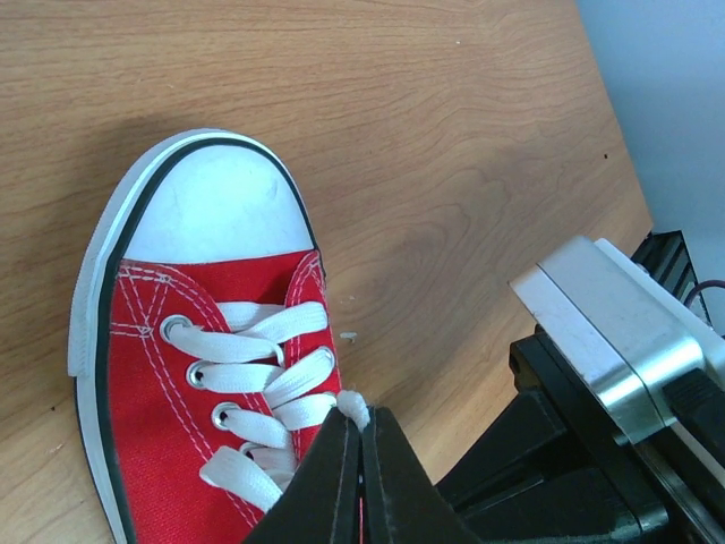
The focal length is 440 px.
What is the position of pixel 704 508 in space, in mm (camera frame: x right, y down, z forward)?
(98, 66, 125)

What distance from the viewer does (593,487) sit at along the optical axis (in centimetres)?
13.0

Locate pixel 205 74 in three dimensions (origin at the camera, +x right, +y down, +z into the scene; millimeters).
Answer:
(-69, -90, 199)

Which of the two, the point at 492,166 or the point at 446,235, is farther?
the point at 492,166

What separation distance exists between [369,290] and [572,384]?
0.370ft

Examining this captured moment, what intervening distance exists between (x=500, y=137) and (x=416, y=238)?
0.459 feet

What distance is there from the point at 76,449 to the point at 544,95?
1.429 ft

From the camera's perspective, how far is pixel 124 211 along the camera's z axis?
0.137m

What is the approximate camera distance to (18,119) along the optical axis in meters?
0.152

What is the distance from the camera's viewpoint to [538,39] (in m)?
0.421

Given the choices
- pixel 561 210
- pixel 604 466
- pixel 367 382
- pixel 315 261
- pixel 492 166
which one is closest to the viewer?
pixel 604 466

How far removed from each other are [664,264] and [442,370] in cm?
42.5

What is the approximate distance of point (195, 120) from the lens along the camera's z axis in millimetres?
192

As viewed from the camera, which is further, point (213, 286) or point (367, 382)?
point (367, 382)

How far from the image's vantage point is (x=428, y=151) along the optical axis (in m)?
0.289

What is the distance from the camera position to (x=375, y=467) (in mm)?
69

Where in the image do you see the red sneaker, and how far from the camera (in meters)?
(194,384), 0.140 meters

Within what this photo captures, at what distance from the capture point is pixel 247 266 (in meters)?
0.150
